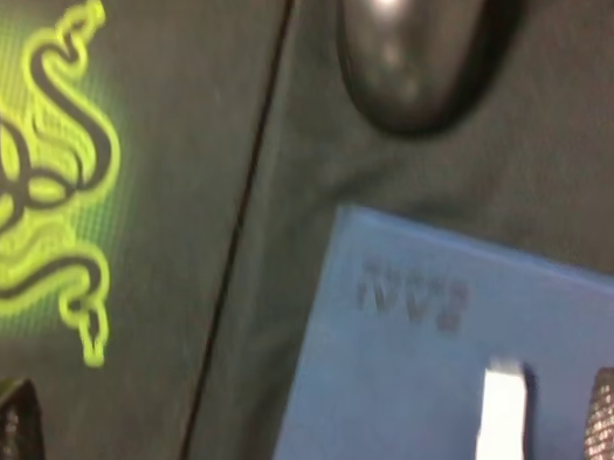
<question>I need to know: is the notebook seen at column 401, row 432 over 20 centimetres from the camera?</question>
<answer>Yes.</answer>
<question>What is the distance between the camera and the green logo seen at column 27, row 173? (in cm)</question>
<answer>Depth: 31.7 centimetres.</answer>
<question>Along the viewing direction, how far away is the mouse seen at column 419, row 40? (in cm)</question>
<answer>Maybe 26.0 centimetres.</answer>
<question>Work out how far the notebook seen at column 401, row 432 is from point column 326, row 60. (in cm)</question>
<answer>Somewhere around 15.2 centimetres.</answer>
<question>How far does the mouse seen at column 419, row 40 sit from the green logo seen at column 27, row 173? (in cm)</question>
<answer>Straight line: 17.9 centimetres.</answer>
